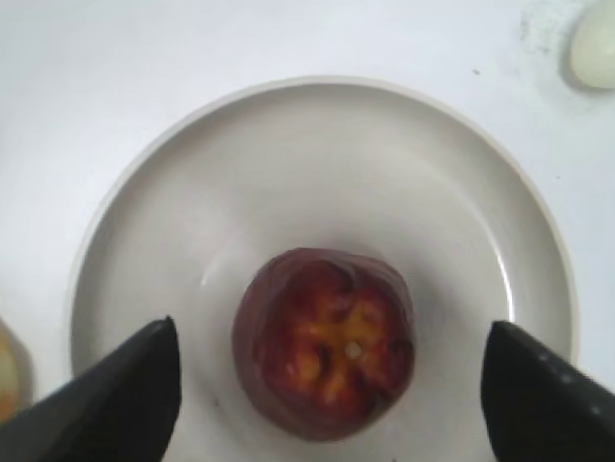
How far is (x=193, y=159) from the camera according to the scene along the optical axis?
24.6cm

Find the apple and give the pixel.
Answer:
(324, 356)

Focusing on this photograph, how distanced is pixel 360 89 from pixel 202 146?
0.080 meters

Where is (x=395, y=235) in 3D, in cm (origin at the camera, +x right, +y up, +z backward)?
(4.4, -0.2, -26.0)

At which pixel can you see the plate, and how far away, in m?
(319,144), 0.259 m

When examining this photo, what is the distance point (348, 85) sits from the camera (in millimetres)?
242

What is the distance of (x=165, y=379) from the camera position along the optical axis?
112 mm

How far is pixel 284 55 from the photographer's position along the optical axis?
27.1 centimetres

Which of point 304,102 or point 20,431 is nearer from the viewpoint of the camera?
point 20,431

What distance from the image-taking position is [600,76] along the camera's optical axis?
263 mm

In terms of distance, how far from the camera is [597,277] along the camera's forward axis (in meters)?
0.285

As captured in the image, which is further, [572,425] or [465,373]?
[465,373]

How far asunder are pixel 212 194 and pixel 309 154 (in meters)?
0.052

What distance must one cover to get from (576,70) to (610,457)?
253 mm

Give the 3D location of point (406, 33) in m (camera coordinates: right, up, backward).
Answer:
(0.054, 0.108, -0.279)

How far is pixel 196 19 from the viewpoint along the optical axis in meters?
0.268

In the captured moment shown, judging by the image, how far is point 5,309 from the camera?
0.803ft

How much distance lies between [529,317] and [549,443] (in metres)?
0.185
